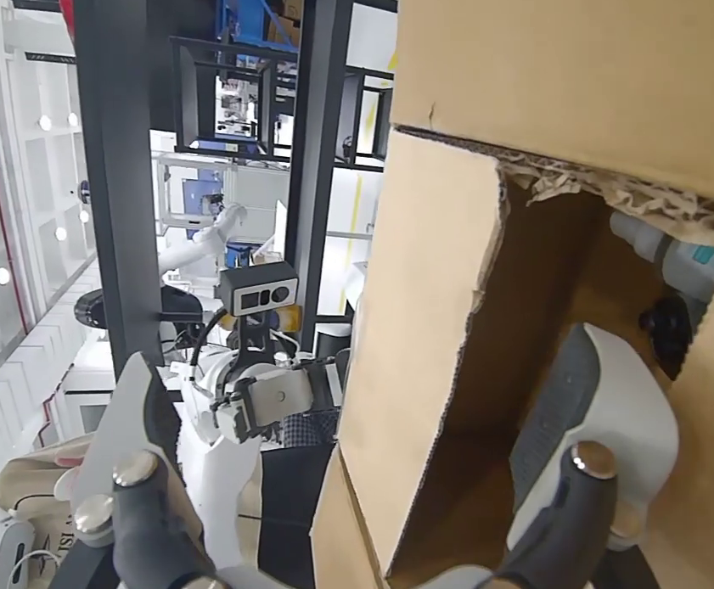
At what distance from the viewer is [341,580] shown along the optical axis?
0.881ft

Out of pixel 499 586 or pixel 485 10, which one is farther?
pixel 485 10

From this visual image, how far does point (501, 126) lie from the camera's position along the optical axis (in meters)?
0.126

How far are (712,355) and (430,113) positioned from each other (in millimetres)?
131

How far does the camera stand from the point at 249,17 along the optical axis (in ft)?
9.156

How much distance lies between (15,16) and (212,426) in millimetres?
5338

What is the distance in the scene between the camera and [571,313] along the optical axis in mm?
281

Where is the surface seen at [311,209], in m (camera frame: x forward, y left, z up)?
(0.727, 0.084, 0.141)

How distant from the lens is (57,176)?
4.866 meters

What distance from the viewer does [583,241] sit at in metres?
0.267

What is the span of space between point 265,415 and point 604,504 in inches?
12.26

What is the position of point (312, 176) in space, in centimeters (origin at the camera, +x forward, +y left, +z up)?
(72.4, 8.0, 19.8)

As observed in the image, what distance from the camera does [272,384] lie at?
34.6cm

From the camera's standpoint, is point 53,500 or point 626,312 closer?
point 626,312

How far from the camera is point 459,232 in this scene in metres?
0.150

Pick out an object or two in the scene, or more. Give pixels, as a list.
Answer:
- bottle [668,249]

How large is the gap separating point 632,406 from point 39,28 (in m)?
5.567

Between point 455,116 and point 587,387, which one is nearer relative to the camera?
point 587,387
